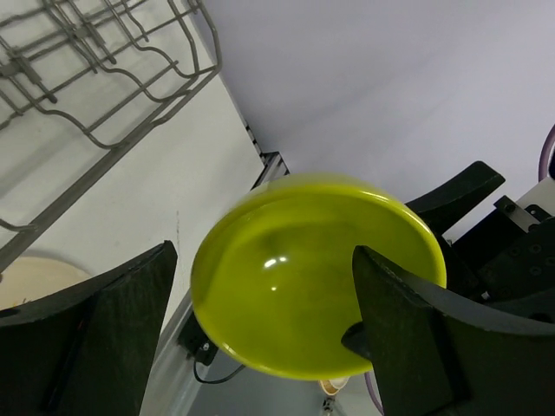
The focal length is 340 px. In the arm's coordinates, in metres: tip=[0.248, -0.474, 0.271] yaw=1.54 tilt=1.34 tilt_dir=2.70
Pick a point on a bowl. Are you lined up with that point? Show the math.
Bowl: pixel (274, 295)
Where the gripper would land if lowered vertically: (232, 252)
Offset right in the image: about 0.033 m
Offset up in the image: about -0.020 m
Image right, in the arm's axes = (cos(yaw), sin(yaw)) = (cos(1.54), sin(1.54)) = (0.031, 1.000)
Image up, in the arm's axes = (-sin(yaw), cos(yaw)) = (-1.000, 0.031)
Move = offset right * image right + offset up * image up = 0.033 * (0.031, 1.000) + (-0.020) * (-1.000, 0.031) = (0.021, 0.032) m
New position = tip + move = (0.248, -0.474) + (0.021, 0.032) = (0.269, -0.442) m
Distance to move = sqrt(0.021^2 + 0.032^2) = 0.038 m
Lined up (within 0.02 m)? 0.038 >= 0.02, so no
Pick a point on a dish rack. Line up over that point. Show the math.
Dish rack: pixel (80, 25)
Where the gripper would land if lowered vertically: (232, 252)
Offset right in the image: about 0.019 m, ignoring height (the point only appears left of the landing spot because of the viewpoint)
Offset up in the image: about 0.235 m
Image right, in the arm's axes = (cos(yaw), sin(yaw)) = (cos(1.54), sin(1.54)) = (0.031, 1.000)
Image up, in the arm's axes = (-sin(yaw), cos(yaw)) = (-1.000, 0.031)
Move = offset right * image right + offset up * image up = 0.019 * (0.031, 1.000) + 0.235 * (-1.000, 0.031) = (-0.234, 0.026) m
New position = tip + move = (0.248, -0.474) + (-0.234, 0.026) = (0.014, -0.448) m
Distance to move = sqrt((-0.234)^2 + 0.026^2) = 0.235 m
Lined up already (within 0.02 m)? 0.235 >= 0.02, so no
